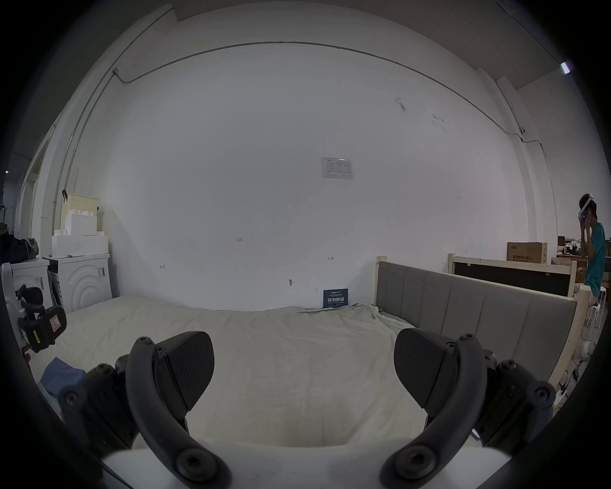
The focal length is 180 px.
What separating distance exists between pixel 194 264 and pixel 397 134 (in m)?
1.926

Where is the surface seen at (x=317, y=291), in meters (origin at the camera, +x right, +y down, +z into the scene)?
(0.080, 0.315, 1.200)

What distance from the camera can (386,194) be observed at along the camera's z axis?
1.248m

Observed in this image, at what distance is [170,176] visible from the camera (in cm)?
107.1

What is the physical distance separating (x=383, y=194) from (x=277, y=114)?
1.021 m

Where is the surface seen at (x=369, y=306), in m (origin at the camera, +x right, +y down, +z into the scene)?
(0.407, 0.397, 1.077)

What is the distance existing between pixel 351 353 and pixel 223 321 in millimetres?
688

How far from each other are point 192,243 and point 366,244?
1229 millimetres

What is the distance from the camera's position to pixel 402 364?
7.7 centimetres

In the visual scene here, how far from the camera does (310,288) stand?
1.195m

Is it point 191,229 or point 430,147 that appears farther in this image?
point 430,147

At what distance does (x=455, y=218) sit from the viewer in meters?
1.342

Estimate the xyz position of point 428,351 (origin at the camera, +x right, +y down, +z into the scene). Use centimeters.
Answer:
(5.6, 4.9, 6.1)

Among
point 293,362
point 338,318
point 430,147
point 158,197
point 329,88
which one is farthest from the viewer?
point 430,147

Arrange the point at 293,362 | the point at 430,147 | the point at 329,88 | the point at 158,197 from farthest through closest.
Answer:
the point at 430,147 → the point at 329,88 → the point at 158,197 → the point at 293,362

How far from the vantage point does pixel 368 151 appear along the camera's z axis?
1228 mm

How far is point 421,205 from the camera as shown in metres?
1.289

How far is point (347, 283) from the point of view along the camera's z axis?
1.223m

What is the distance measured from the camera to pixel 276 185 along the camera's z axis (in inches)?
45.79

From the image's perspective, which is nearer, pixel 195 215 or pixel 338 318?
pixel 338 318

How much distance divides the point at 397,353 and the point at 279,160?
4.199ft

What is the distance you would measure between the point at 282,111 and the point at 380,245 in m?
1.266

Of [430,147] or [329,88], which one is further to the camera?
[430,147]
